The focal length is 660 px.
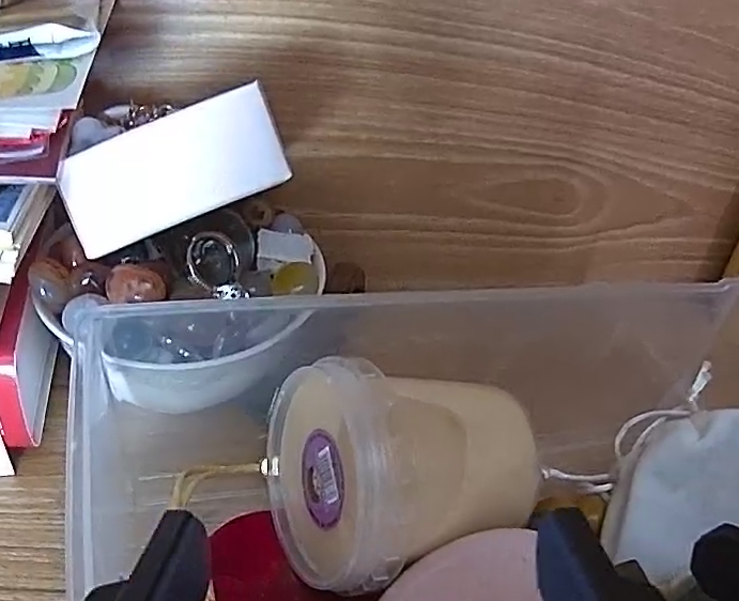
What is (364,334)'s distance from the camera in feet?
0.675

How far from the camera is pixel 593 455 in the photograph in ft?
0.856

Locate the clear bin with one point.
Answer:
(398, 318)

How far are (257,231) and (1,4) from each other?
4.87 inches

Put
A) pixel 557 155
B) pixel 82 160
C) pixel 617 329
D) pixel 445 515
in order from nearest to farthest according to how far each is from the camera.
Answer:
pixel 445 515
pixel 82 160
pixel 617 329
pixel 557 155

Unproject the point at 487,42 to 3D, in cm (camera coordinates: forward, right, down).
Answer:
(26.5, 5.0, -11.2)

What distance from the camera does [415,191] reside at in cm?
30.2

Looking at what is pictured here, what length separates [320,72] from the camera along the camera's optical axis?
0.849 feet

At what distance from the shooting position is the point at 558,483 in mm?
233

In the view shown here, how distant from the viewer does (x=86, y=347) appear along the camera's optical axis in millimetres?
163

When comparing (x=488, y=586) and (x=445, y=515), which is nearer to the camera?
(x=488, y=586)

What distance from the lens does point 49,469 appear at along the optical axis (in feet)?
0.694

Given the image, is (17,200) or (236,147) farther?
(236,147)

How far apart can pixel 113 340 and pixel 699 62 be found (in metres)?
0.295

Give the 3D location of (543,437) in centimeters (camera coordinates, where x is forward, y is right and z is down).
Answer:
(26.0, 7.2, 5.6)

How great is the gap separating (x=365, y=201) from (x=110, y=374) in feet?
0.486

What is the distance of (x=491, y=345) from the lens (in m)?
0.222

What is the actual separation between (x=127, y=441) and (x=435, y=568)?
0.384ft
